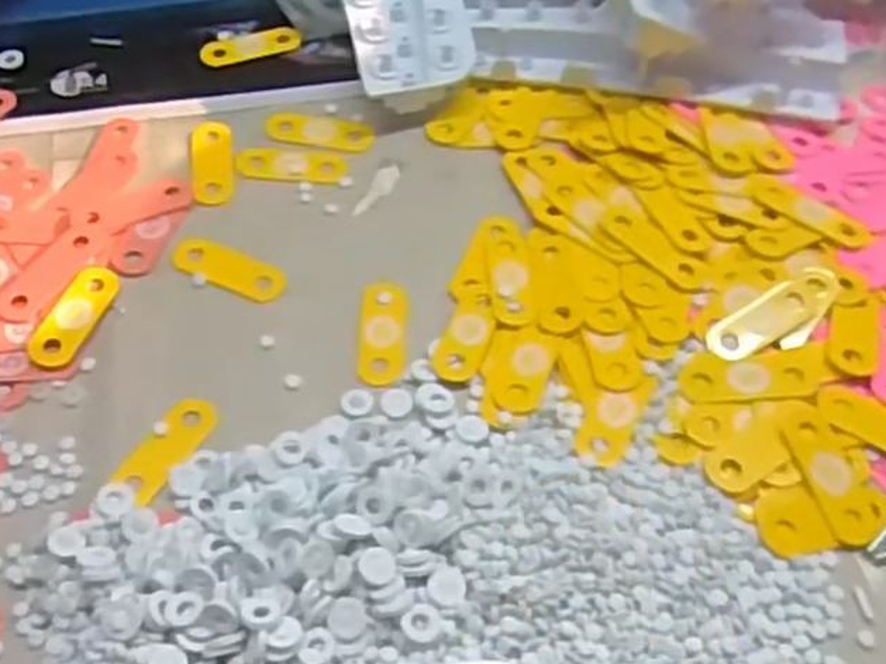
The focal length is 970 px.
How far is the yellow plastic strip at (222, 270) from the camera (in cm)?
51.9
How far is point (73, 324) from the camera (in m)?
0.487
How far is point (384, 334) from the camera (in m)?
0.492
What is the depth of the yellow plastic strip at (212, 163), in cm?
56.3
